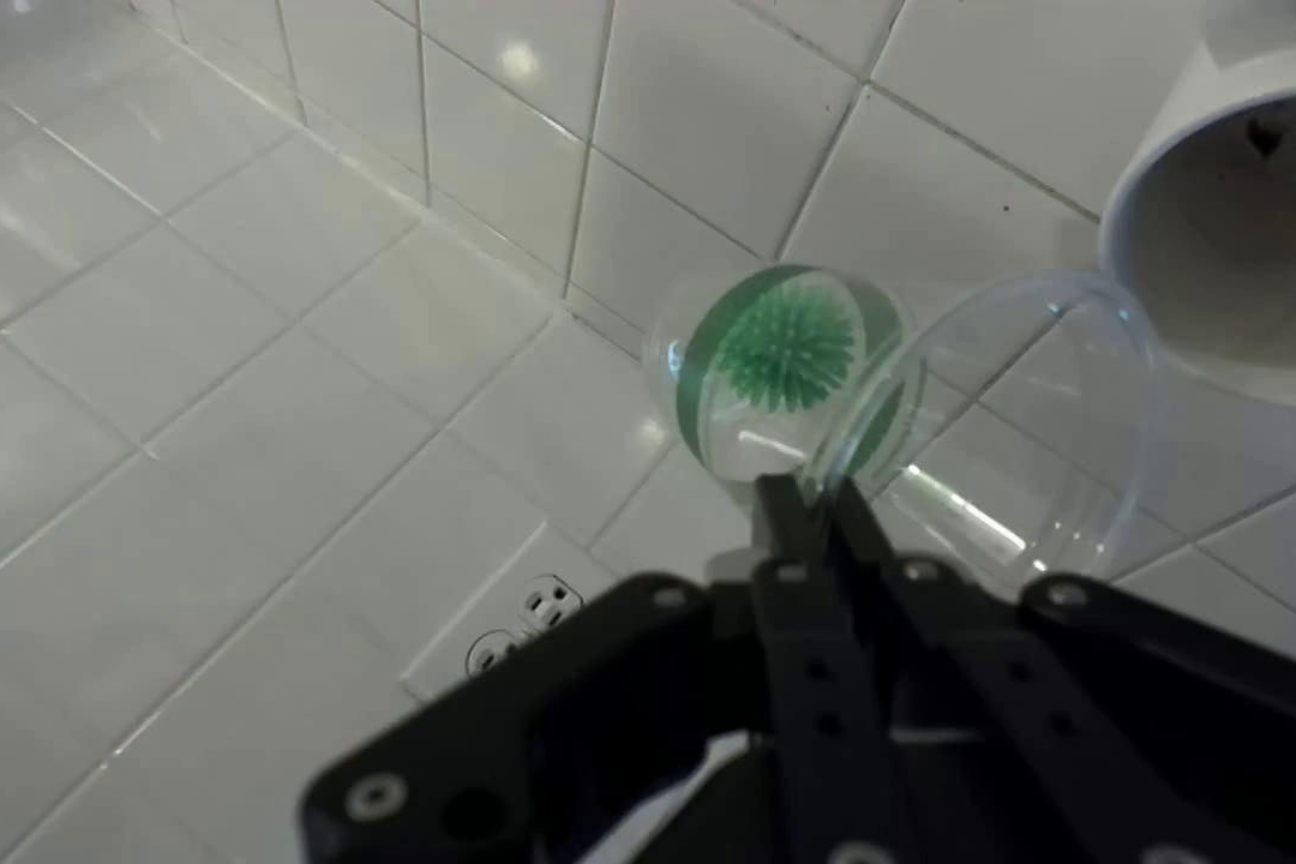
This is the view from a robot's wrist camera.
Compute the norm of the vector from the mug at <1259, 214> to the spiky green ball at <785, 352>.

Looks like 16 centimetres.

